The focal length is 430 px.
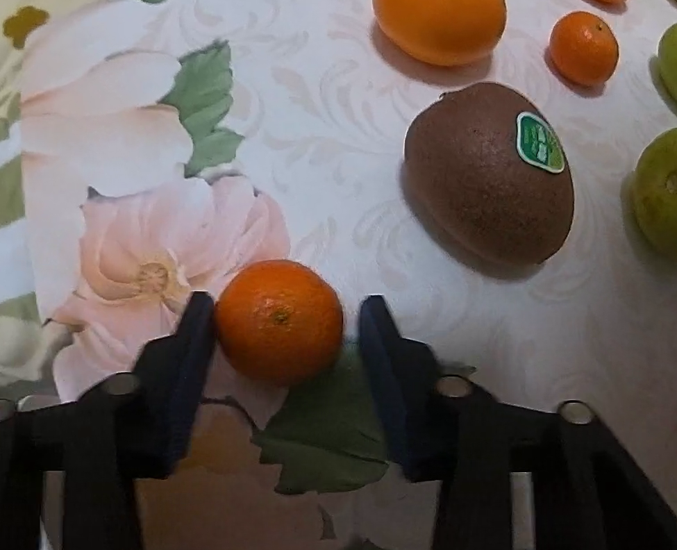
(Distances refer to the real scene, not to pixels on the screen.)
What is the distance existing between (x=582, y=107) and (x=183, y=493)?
22.7 centimetres

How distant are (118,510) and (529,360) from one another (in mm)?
129

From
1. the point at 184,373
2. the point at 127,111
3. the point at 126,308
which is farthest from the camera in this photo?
the point at 127,111

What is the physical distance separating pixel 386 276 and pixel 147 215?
8.6 cm

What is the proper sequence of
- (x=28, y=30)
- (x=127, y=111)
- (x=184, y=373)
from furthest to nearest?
1. (x=28, y=30)
2. (x=127, y=111)
3. (x=184, y=373)

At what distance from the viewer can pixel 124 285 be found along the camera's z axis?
13.3 cm

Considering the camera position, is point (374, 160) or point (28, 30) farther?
point (28, 30)

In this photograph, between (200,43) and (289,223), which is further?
(200,43)

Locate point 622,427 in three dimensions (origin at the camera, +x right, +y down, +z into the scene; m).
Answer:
(0.109, 0.063, 0.131)

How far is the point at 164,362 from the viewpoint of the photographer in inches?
3.50

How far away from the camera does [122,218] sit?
14.0cm

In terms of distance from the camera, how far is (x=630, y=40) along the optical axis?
0.630ft

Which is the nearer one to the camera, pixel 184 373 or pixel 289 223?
pixel 184 373

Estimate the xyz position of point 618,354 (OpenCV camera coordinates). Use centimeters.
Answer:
(10.8, 3.6, 13.8)

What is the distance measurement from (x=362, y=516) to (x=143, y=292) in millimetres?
102

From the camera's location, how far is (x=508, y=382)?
134 mm

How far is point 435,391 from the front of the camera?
0.084m

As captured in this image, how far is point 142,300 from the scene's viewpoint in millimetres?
132

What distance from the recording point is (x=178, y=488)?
11.7cm

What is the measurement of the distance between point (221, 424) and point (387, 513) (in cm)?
5.9

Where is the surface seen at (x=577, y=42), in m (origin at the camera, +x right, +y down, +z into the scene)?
(0.114, -0.099, 0.153)

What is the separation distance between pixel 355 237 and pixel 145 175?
3.20 inches

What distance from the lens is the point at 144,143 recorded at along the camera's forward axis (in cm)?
14.9
